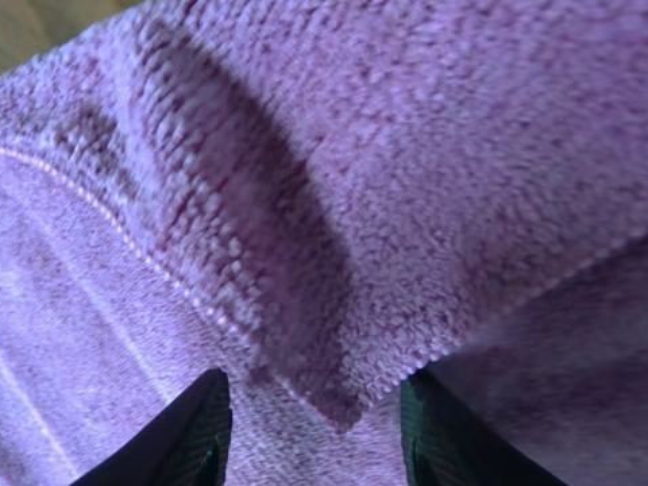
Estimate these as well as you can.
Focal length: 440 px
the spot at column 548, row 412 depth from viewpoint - 8.8 centimetres.
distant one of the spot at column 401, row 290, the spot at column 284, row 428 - The spot at column 284, row 428.
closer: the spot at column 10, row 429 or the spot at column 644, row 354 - The spot at column 644, row 354.
